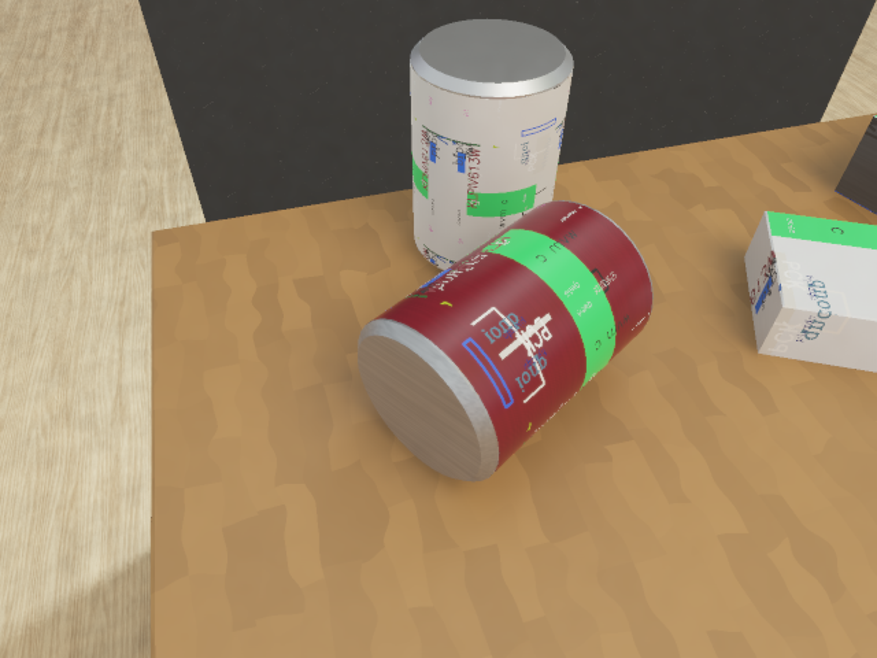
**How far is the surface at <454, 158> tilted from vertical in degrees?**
0°

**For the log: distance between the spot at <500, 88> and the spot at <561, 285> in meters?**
0.09 m

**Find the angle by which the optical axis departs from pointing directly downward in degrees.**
43°

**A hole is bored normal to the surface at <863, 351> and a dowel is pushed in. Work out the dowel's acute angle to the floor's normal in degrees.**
90°

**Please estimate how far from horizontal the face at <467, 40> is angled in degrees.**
0°

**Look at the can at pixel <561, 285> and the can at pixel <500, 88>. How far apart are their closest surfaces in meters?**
0.01 m

